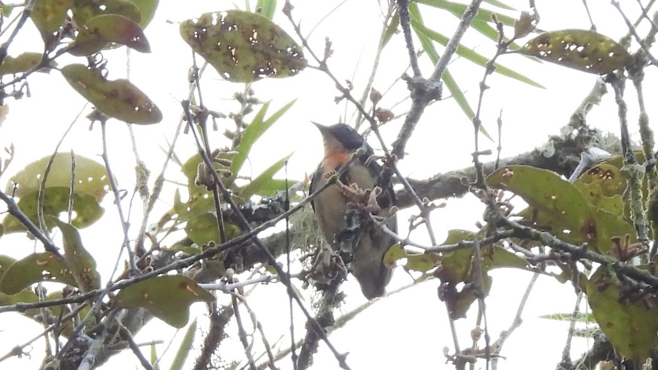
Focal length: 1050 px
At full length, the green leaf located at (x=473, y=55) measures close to 3 inches.
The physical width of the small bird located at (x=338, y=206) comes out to 2 inches.
